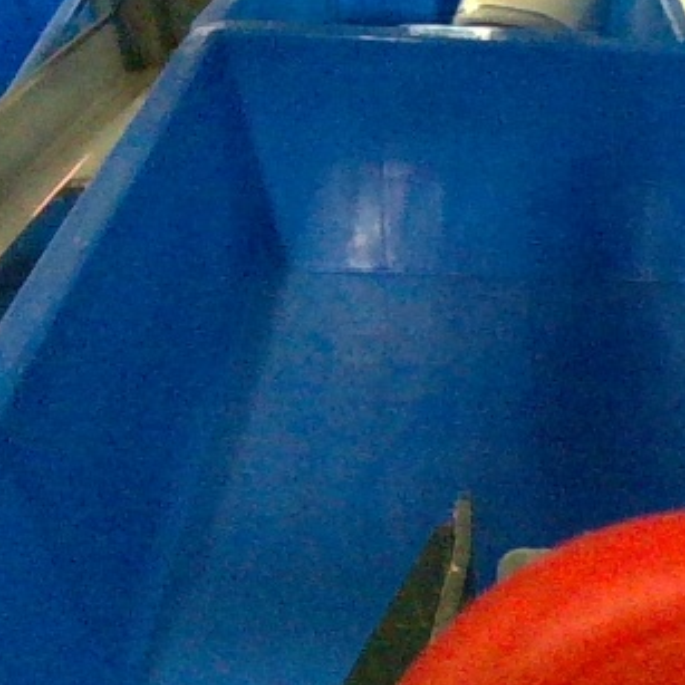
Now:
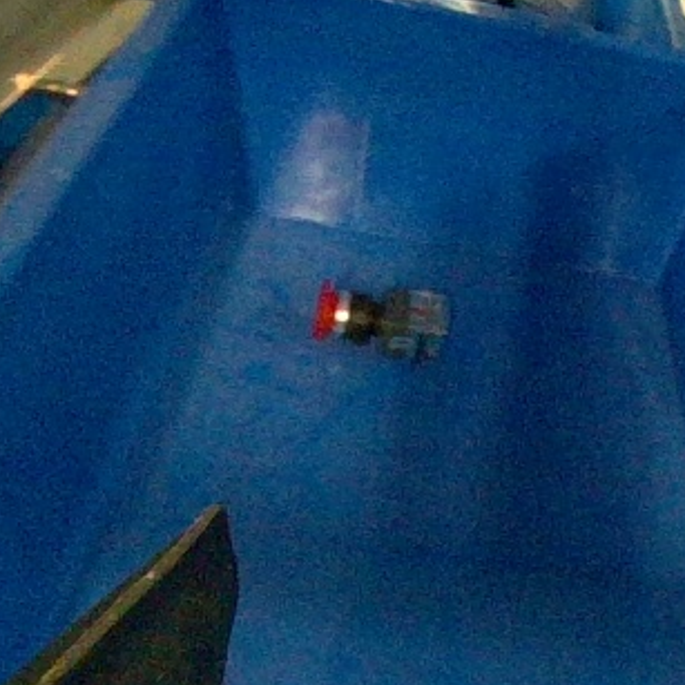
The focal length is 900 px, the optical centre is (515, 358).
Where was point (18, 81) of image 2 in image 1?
[54, 182]
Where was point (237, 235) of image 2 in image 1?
[274, 294]
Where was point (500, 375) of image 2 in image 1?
[551, 395]
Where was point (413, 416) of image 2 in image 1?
[468, 446]
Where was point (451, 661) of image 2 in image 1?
out of view
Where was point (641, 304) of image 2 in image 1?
out of view
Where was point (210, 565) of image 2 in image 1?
on the gripper
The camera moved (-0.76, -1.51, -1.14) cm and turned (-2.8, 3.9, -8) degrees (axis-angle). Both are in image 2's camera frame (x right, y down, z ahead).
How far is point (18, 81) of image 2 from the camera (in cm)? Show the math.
Match in image 1: (54, 182)
Lens distortion: small
Without the rotation = (54, 182) rotated by (2.8, -3.9, 8) degrees = (1, 58)
Parallax in y = 58 - 81 = -23 px
Pixels from centre = 58 - 358 = -300 px
Depth = (focal length * move down - pixels from centre * move ahead) / parallax = (900 * (-1.51) - (-300) * (-1.14)) / (-23) = (-1359 - 342) / (-23) = -1701 / (-23) = 74.0 cm
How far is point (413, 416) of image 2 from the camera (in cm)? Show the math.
Match in image 1: (468, 446)
Lens distortion: small
Without the rotation = (468, 446) rotated by (2.8, -3.9, 8) degrees = (398, 391)
Parallax in y = 391 - 416 = -25 px
Pixels from centre = 391 - 358 = 33 px
Depth = (focal length * move down - pixels from centre * move ahead) / parallax = (900 * (-1.51) - 33 * (-1.14)) / (-25) = (-1359 - (-37.62)) / (-25) = -1321.38 / (-25) = 52.9 cm
